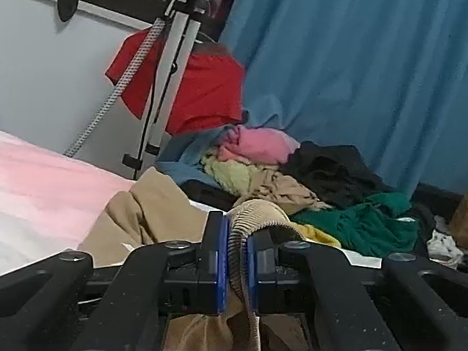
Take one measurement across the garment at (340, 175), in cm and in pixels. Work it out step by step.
Actual size ≈ 27.4 cm
Edge pixels: (300, 146), (369, 196)
Apparent size = √((369 - 300)² + (196 - 146)²) = 85 px
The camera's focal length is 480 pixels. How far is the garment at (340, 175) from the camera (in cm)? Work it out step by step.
Distance from the camera = focal length · actual size / apparent size = 480 · 27.4 / 85 = 154.7 cm
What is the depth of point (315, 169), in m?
1.506
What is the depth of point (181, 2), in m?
1.159
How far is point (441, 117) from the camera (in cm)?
182.5
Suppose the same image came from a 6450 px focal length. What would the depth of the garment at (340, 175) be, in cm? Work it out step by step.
Distance from the camera = focal length · actual size / apparent size = 6450 · 27.4 / 85 = 2079.2 cm
